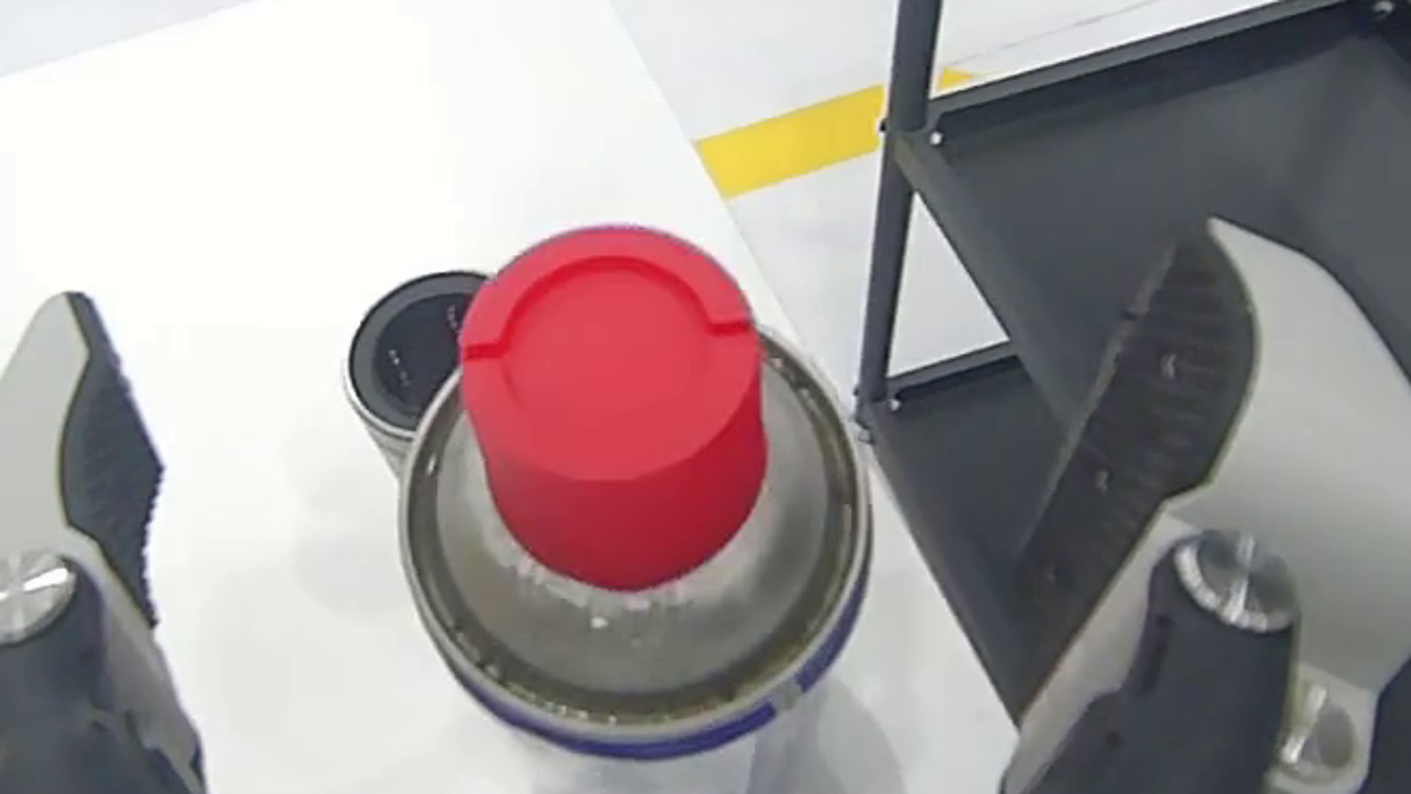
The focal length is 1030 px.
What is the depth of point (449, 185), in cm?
38.0
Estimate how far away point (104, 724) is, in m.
0.07
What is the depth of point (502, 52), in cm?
42.0
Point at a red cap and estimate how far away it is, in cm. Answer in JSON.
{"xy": [607, 357], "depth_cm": 10.9}
